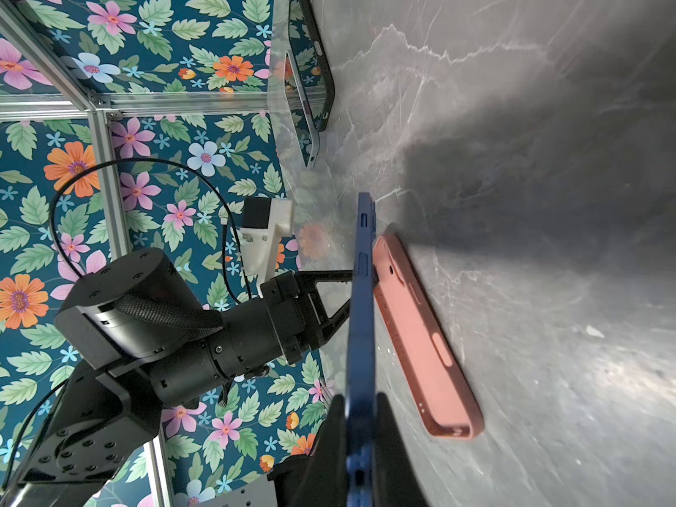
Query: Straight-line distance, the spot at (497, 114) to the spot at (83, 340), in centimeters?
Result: 28.4
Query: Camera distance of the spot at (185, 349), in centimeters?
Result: 24.4
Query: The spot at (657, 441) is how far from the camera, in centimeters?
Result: 9.3
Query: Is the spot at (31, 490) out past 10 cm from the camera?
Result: Yes.
